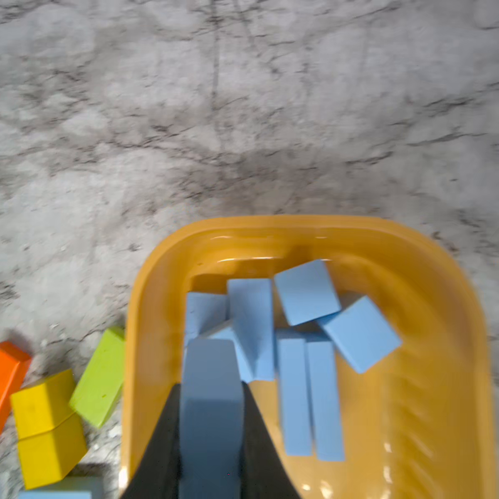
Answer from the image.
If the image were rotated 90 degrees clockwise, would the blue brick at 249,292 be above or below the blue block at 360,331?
above
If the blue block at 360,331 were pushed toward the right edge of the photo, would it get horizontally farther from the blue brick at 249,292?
yes
